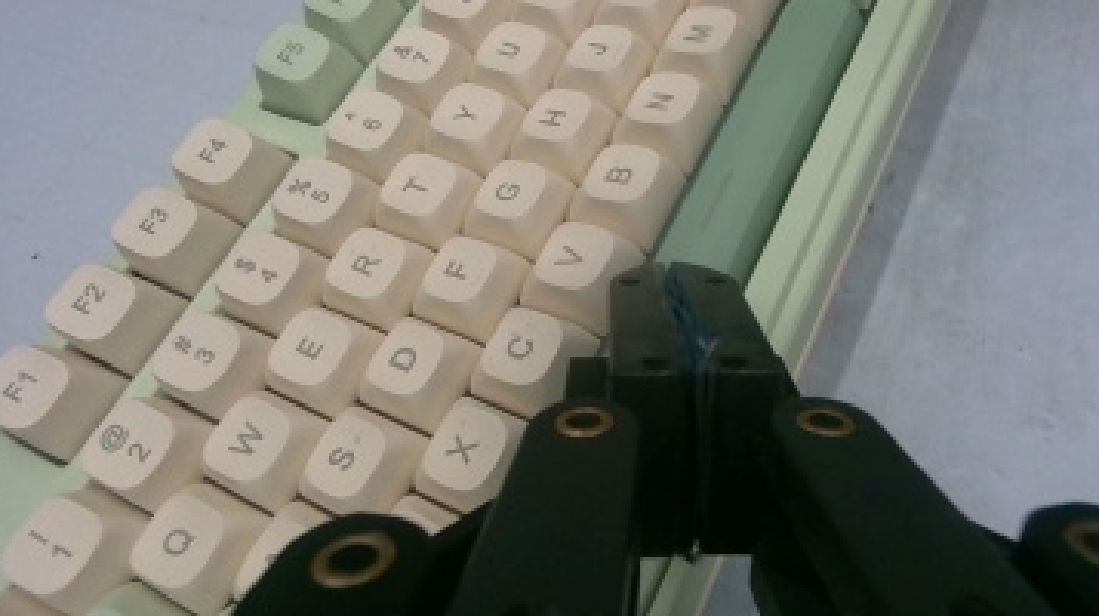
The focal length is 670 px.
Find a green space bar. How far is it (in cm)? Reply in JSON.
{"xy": [734, 204], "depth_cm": 12.1}
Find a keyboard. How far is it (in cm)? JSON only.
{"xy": [293, 374], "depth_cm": 11.8}
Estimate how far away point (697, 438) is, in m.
0.088
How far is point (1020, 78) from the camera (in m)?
0.149
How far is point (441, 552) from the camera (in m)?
0.066
